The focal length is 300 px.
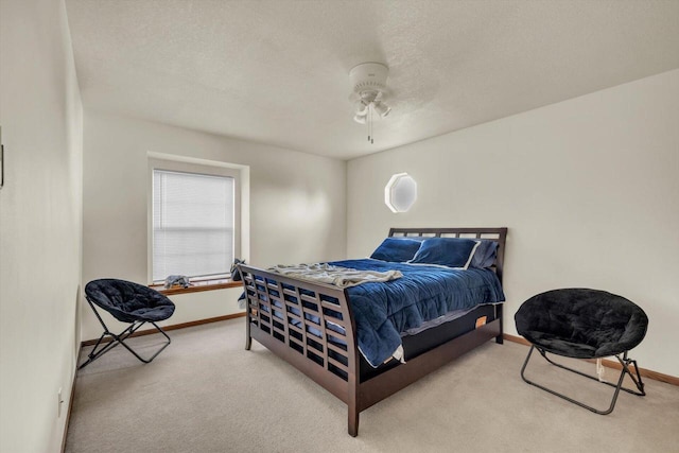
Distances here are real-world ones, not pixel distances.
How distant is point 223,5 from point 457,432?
112 inches

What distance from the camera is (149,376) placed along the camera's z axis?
2477 millimetres

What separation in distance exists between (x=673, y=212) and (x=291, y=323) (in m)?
3.16

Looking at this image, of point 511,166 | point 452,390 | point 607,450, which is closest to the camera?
point 607,450

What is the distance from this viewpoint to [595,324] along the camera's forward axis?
237 cm

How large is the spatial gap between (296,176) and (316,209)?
646 millimetres

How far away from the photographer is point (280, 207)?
4.64 metres

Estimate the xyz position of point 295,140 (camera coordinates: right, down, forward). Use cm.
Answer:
(-62, -120, 424)

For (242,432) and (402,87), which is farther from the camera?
(402,87)

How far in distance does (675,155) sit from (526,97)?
47.2 inches

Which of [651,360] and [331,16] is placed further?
[651,360]

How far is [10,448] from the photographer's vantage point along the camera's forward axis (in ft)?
2.56

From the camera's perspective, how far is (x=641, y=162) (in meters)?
2.54

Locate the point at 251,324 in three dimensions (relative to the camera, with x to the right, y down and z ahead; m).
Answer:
(-0.87, 0.98, 3.03)

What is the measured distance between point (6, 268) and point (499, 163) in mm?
3869

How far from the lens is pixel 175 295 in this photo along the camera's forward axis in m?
3.62

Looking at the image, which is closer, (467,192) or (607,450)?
(607,450)

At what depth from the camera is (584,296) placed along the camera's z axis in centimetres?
249

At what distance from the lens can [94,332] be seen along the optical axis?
3182 millimetres

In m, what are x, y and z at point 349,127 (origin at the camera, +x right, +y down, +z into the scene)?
(0.12, -1.21, 3.72)

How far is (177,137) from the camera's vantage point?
3.68 m

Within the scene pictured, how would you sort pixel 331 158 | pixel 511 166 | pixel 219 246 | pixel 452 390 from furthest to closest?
pixel 331 158 → pixel 219 246 → pixel 511 166 → pixel 452 390

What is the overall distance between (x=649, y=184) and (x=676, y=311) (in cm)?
103
